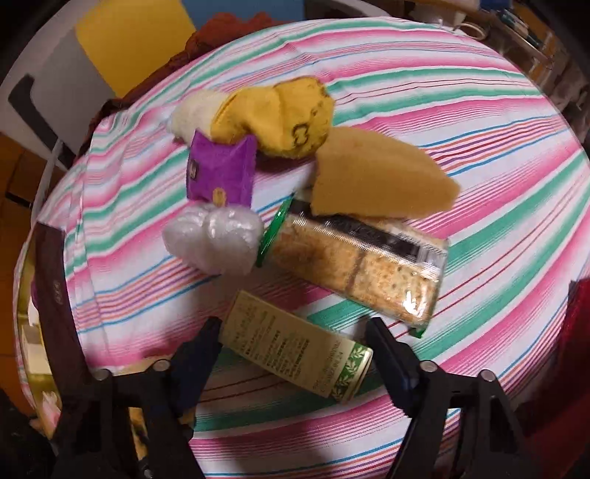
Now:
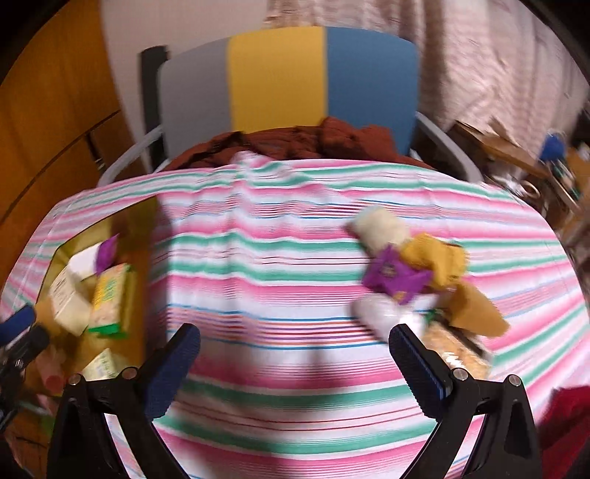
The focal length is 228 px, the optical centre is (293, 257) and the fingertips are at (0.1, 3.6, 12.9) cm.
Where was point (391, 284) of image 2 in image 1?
[200, 185]
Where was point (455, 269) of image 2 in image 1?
[296, 115]
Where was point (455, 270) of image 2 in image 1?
[296, 117]
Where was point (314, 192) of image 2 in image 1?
[149, 120]
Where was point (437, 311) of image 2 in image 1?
[296, 195]
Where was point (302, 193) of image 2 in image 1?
[140, 128]
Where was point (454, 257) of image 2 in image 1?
[287, 99]
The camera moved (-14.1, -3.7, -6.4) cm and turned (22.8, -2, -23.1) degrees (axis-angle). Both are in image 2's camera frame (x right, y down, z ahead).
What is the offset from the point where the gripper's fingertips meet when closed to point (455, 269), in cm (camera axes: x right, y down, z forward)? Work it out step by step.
Same point in image 1: (296, 115)
Lens distortion: too large to triangulate
Estimated depth ≈ 19.3 cm
Right of the camera ≈ 16.9 cm
Down from the camera ≈ 1.2 cm
Offset = (right, down, depth) - fingertips = (16.9, 1.2, 19.3) - (0.1, 3.6, 12.9) = (16.8, -2.4, 6.4) cm
Would the fingertips close on that exact spot? no
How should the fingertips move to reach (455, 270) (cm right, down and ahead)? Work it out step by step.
Same point in image 1: (296, 117)
Lens distortion: too large to triangulate
Estimated depth ≈ 19.3 cm
Right of the camera ≈ 16.9 cm
Down from the camera ≈ 1.4 cm
Offset = (right, down, depth) - fingertips = (16.9, 1.4, 19.3) - (0.1, 3.6, 12.9) = (16.8, -2.2, 6.4) cm
Would the fingertips close on that exact spot? no
